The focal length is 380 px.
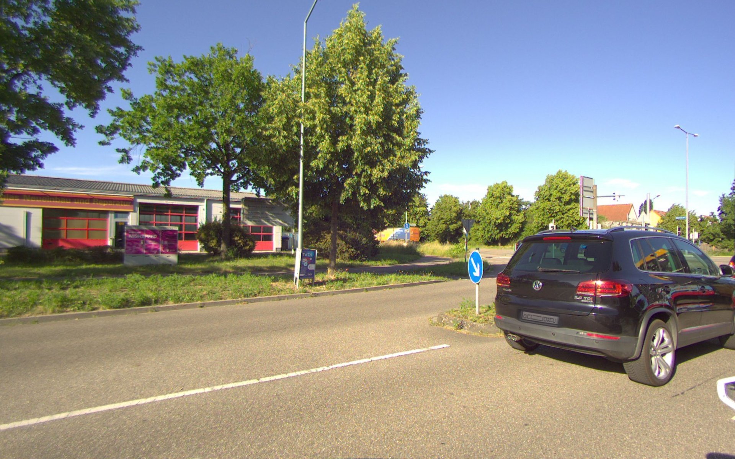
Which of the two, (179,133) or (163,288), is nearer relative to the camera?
(163,288)

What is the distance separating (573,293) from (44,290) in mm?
10507

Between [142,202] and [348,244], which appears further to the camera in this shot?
[142,202]

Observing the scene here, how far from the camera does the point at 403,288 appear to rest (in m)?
12.2

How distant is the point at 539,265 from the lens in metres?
4.42

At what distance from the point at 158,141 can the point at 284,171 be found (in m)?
7.51

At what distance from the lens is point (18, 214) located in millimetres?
23495

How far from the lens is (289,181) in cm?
1246

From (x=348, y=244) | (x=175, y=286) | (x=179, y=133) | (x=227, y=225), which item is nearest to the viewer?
(x=175, y=286)

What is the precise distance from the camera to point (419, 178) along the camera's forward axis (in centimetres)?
1338

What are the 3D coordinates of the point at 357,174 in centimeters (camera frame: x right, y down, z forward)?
(-42, -188, 1272)

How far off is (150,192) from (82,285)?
808 inches

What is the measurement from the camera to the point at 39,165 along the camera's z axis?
51.1 ft

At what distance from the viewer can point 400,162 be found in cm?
1236

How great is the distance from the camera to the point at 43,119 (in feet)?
29.8

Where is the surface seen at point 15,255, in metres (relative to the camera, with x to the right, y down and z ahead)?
(-14.62, 0.92, 15.52)

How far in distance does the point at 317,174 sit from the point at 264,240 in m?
20.9

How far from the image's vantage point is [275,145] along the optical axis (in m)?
12.6

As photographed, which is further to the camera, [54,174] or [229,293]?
[54,174]

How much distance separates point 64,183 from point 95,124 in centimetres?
1172

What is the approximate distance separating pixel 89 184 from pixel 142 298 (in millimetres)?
22629

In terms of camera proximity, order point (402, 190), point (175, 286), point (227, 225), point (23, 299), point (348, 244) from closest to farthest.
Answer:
1. point (23, 299)
2. point (175, 286)
3. point (402, 190)
4. point (227, 225)
5. point (348, 244)

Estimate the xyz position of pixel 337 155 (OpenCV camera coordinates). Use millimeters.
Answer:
(-1113, -2506, 12776)
